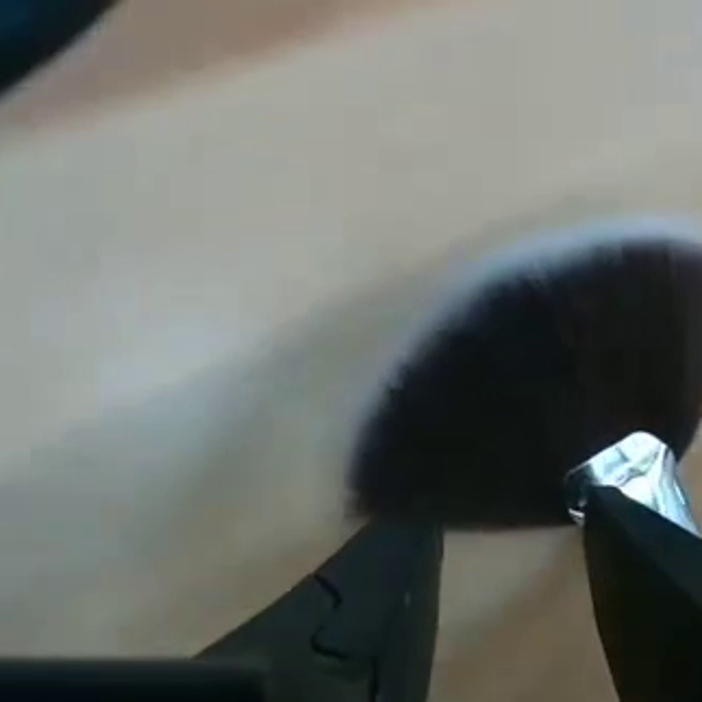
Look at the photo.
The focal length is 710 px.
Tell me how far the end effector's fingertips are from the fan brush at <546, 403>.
2.7 cm

